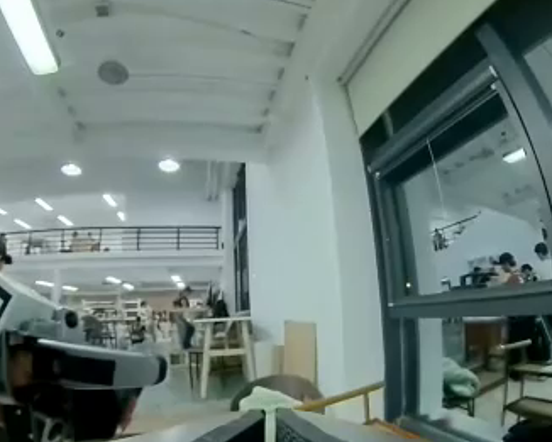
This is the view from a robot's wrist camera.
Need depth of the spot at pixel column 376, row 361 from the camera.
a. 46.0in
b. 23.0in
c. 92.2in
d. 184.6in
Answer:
a.
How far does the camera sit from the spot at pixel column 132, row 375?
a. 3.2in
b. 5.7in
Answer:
b.
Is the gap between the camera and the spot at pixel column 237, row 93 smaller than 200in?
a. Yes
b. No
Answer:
a.
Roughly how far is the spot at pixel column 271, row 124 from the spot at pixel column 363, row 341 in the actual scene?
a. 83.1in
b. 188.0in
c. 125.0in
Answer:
a.
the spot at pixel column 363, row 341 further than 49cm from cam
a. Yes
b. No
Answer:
a.
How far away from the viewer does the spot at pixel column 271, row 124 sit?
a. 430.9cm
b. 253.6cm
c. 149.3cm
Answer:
b.
